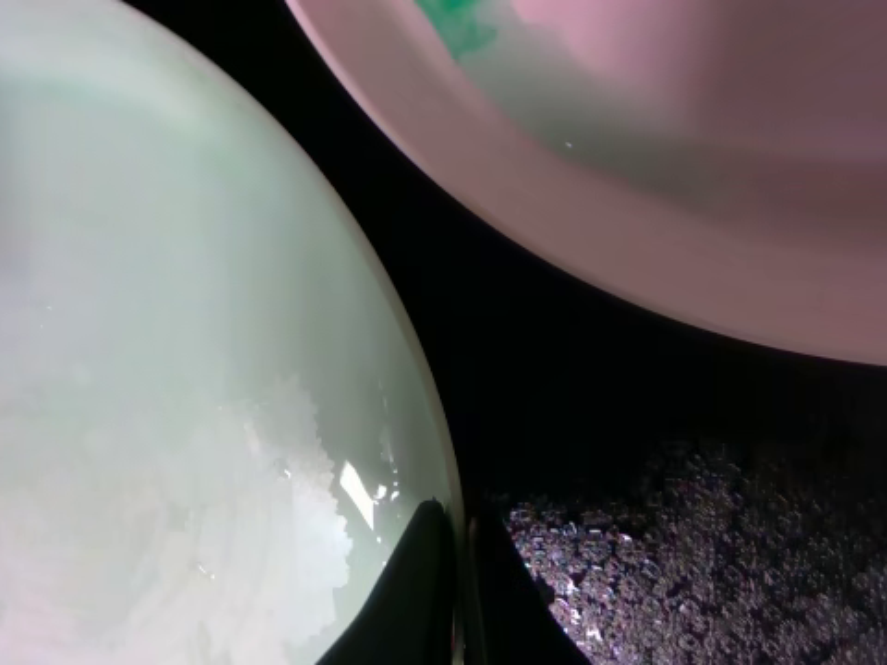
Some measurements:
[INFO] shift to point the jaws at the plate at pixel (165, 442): Left: 6 cm / up: 0 cm.
